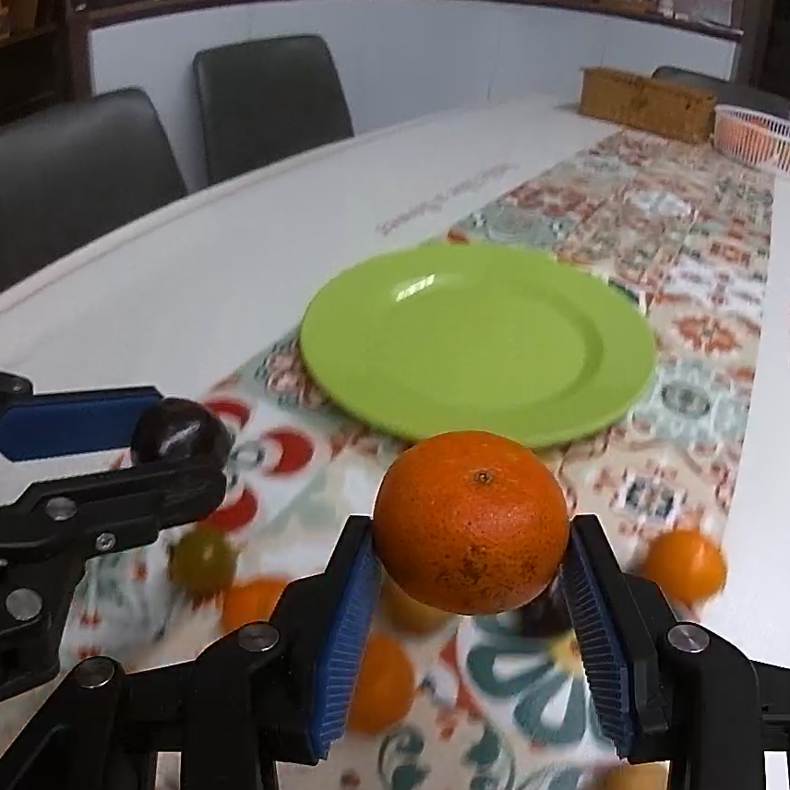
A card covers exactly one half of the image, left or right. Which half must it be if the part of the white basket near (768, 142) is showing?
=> left
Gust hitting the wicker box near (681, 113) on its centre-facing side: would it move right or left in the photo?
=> right
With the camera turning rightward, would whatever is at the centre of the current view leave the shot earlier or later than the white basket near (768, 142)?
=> earlier
